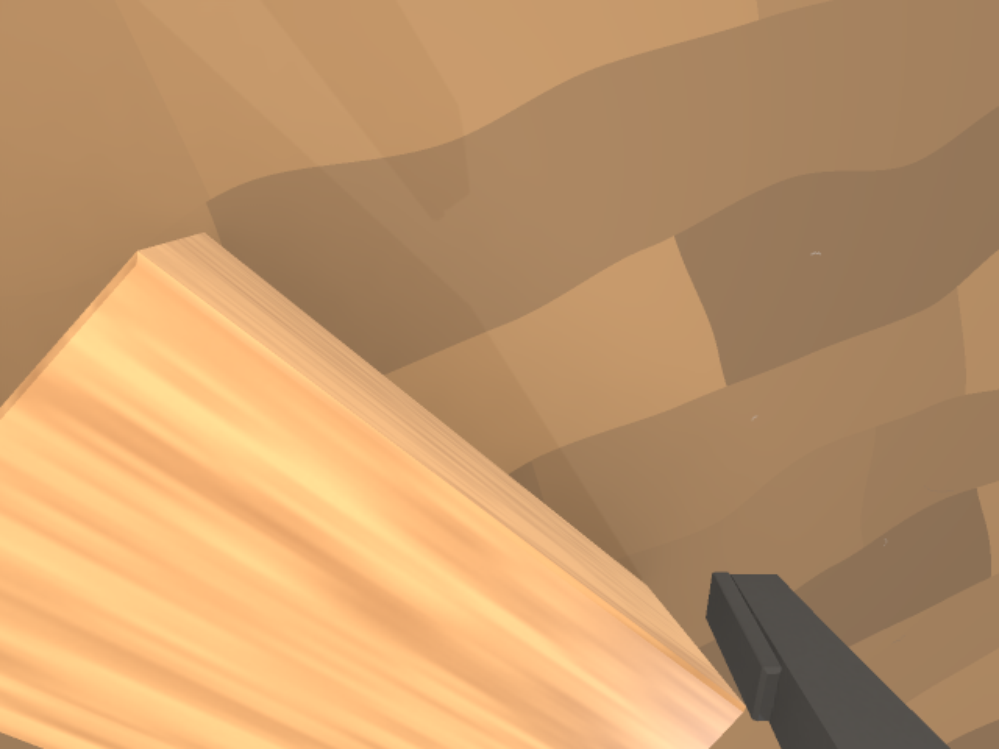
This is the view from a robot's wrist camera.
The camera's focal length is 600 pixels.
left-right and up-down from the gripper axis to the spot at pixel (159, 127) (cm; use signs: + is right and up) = -2.1, 6.4
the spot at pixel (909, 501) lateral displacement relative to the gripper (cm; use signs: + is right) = 11.9
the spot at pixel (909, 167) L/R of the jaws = right
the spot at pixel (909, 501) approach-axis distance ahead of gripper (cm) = 4.7
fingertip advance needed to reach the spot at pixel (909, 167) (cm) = 4.8
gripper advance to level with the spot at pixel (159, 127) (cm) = 1.8
